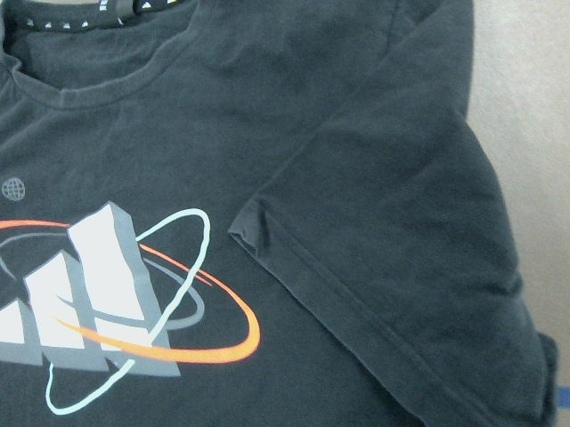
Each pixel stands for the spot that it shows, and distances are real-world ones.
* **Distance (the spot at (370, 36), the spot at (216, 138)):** 12cm.
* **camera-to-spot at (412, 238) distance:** 21cm.
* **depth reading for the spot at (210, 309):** 25cm.
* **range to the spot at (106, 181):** 29cm.
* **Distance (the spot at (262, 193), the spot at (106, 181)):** 12cm.
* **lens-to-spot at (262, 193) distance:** 25cm.
